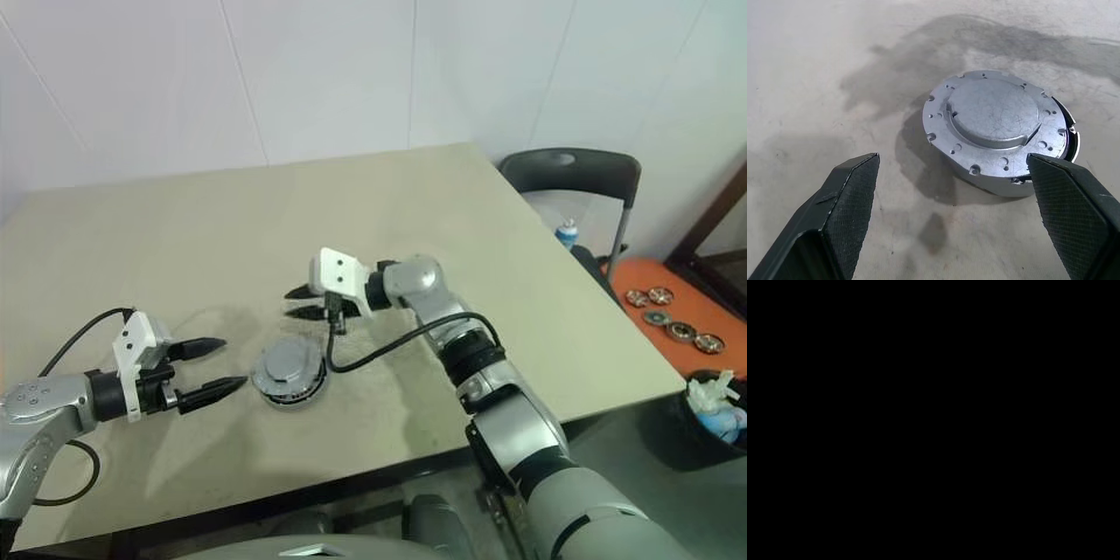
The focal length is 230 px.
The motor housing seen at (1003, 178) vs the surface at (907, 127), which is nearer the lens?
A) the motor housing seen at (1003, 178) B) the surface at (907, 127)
A) the motor housing seen at (1003, 178)

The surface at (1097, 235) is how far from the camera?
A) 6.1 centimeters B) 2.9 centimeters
A) 6.1 centimeters

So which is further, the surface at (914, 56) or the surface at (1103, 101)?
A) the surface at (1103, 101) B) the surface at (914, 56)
B) the surface at (914, 56)

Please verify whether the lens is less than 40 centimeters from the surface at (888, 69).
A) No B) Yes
B) Yes

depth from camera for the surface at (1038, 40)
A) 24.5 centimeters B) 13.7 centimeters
A) 24.5 centimeters

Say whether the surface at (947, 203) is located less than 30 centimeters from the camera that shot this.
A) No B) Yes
B) Yes

